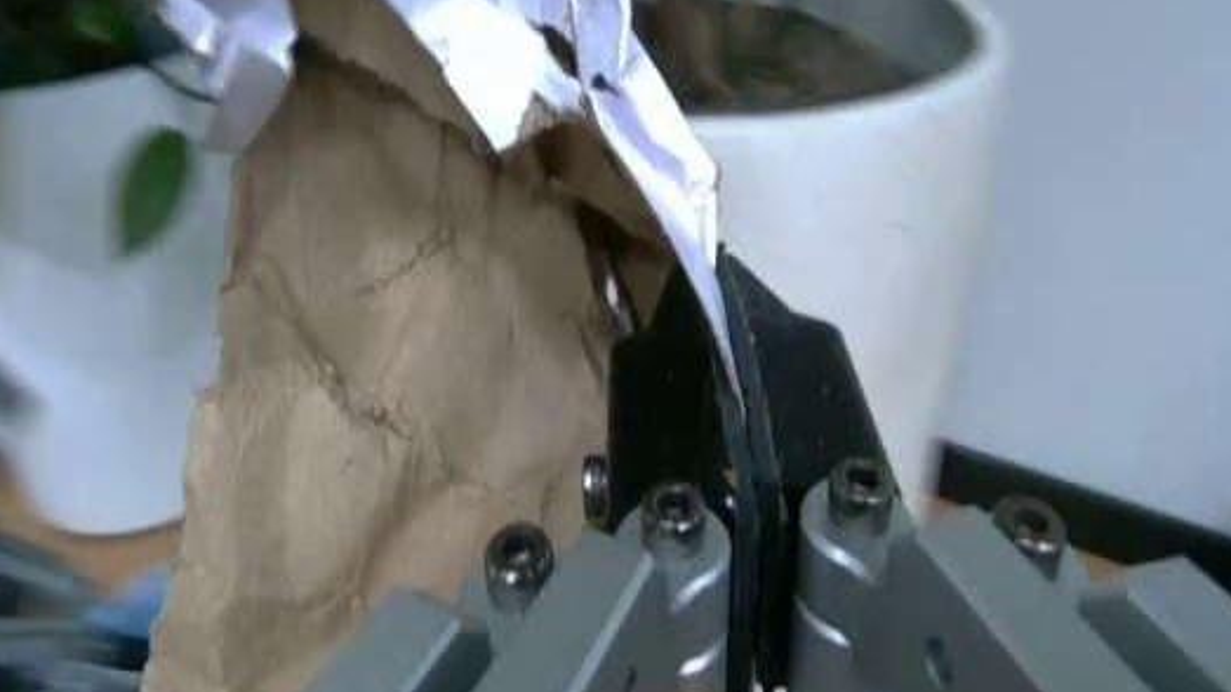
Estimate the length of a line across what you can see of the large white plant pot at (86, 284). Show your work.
Actual size ≈ 50.0 cm
Edge pixels: (70, 529), (100, 75)
Size in pixels = √((100 − 70)² + (529 − 75)²) = 455 px
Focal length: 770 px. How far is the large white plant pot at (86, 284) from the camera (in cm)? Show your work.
Depth = focal length × actual size / size in pixels = 770 × 50.0 / 455 = 84.6 cm
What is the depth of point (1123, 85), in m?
0.771
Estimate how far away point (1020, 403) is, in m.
0.907
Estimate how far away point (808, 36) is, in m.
0.638
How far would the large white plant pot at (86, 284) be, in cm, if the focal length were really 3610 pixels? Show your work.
Depth = focal length × actual size / size in pixels = 3610 × 50.0 / 455 = 396.7 cm
